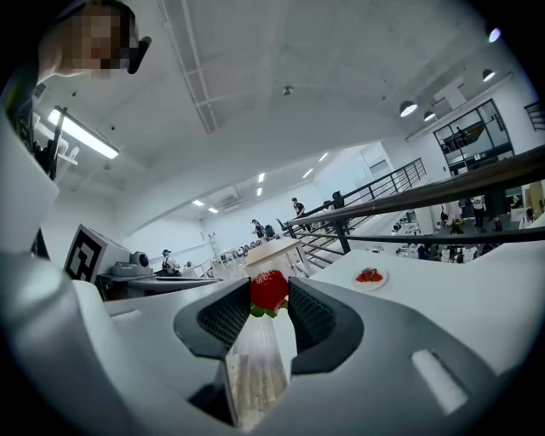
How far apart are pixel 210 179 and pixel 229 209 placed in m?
3.431

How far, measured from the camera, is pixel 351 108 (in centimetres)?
286.8

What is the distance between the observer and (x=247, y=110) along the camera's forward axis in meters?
2.330

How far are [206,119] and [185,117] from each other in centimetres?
42.4

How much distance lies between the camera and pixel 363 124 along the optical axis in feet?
9.760

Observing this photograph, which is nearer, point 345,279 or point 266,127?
point 345,279

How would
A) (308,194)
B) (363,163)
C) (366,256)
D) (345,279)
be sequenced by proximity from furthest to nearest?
(308,194), (363,163), (366,256), (345,279)

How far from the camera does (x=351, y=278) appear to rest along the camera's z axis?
0.478m

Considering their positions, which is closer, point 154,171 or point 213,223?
point 154,171

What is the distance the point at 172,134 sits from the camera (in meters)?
1.885

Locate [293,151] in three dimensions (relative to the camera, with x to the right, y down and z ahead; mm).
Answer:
(480, -1406, 2623)

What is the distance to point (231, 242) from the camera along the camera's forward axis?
225.38 inches

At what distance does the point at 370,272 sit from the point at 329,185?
6.304 m

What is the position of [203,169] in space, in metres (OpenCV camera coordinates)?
(-1.324, -0.905, 2.270)

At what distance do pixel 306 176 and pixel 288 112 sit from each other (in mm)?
3664

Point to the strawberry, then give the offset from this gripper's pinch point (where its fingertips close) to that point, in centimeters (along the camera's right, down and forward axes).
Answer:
[269, 291], offset (0.5, 1.2, -0.7)

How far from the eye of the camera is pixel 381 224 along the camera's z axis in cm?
266.3

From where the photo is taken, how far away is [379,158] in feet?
13.315
